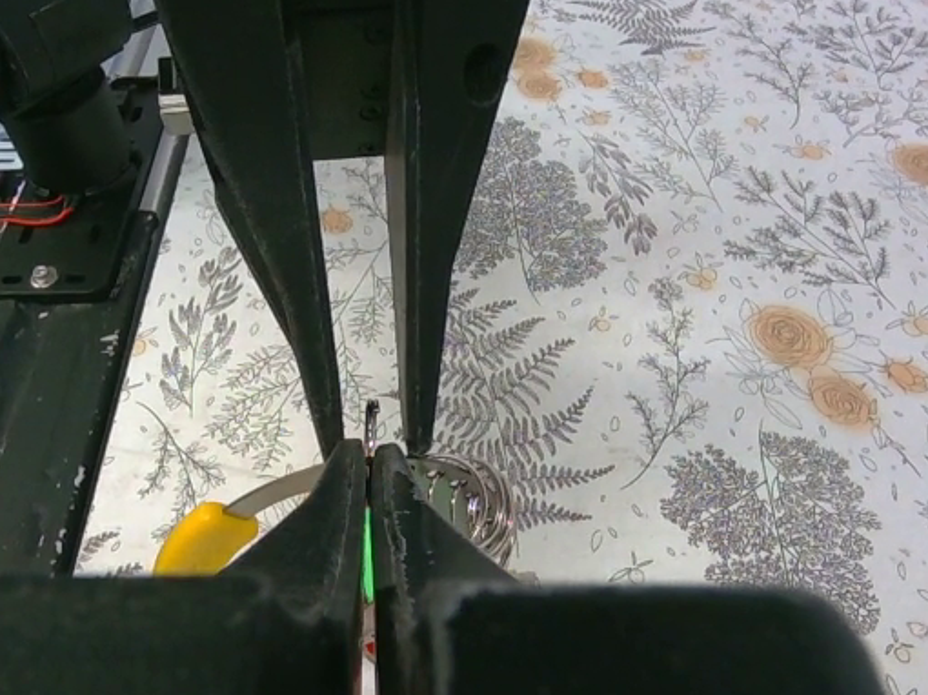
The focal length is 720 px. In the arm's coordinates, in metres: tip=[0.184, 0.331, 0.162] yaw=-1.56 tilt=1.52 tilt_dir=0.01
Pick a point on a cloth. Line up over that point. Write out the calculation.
Cloth: pixel (697, 350)
Spot straight below the gripper: (385, 661)
Offset right in the picture ≈ 0.157 m
Offset up in the picture ≈ 0.146 m
Picture right, in the arm's axes = (cos(yaw), sin(yaw)) = (cos(-1.56), sin(-1.56)) = (0.011, -1.000)
Picture up, in the arm's axes = (-sin(yaw), cos(yaw)) = (1.000, 0.011)
Move = offset right × picture right + offset up × picture up = 0.157 × (0.011, -1.000) + 0.146 × (1.000, 0.011) = (0.148, -0.155) m
Target = tip + move = (0.184, 0.331) + (0.148, -0.155) = (0.332, 0.176) m
Distance to move = √(0.148² + (-0.155)²) = 0.214 m
Lined up before moving (within 0.02 m)? 0.214 ≥ 0.02, so no
